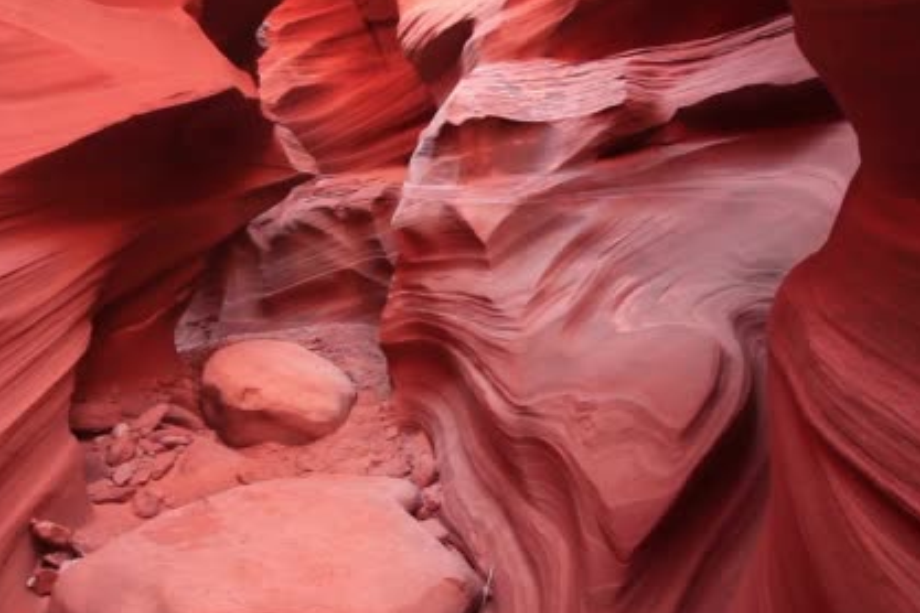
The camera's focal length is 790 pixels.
<question>So how far away from us is the small rock at (270, 592) in this picture in feet? A rough figure will do. Number only.</question>
<answer>6</answer>
